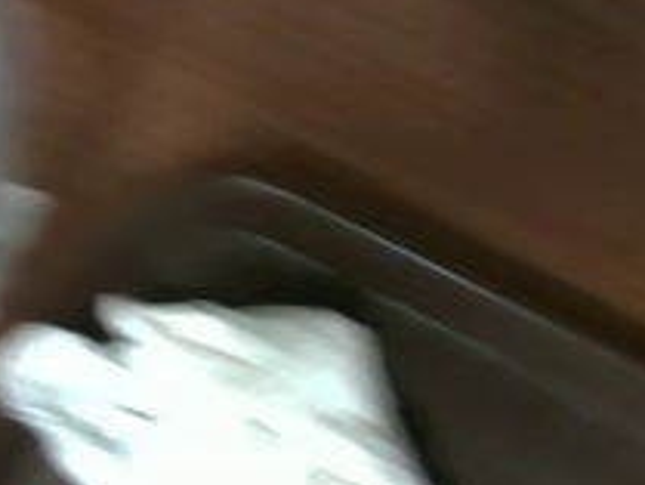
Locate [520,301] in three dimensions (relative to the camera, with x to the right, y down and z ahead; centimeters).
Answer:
(5.4, 1.7, 28.5)

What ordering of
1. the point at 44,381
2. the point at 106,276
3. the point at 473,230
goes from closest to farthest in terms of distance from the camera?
1. the point at 44,381
2. the point at 106,276
3. the point at 473,230

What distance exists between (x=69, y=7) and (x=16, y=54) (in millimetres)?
21

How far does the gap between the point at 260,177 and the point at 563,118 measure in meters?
0.090

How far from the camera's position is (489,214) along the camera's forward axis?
0.961 feet

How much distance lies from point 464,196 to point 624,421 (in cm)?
7.6

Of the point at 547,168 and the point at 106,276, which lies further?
the point at 547,168

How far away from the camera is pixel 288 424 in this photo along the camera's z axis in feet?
0.791

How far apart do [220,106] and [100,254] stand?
0.056m

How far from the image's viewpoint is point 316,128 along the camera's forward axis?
0.957ft

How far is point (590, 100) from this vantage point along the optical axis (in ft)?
0.996

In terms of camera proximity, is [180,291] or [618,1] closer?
[180,291]

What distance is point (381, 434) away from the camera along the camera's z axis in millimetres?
248

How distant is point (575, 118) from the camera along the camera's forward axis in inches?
11.89

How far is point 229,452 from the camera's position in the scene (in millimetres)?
239

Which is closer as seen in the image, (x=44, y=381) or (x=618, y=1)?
(x=44, y=381)

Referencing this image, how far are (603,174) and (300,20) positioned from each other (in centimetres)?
9.8

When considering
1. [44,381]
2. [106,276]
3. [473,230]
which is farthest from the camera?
[473,230]

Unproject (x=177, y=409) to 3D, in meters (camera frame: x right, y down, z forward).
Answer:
(-0.034, 0.039, 0.231)

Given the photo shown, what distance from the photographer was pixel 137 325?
0.815ft

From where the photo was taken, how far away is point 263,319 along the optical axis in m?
0.253

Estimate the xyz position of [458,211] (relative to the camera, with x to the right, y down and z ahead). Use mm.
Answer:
(37, -8, 292)

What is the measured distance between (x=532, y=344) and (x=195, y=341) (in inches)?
3.78
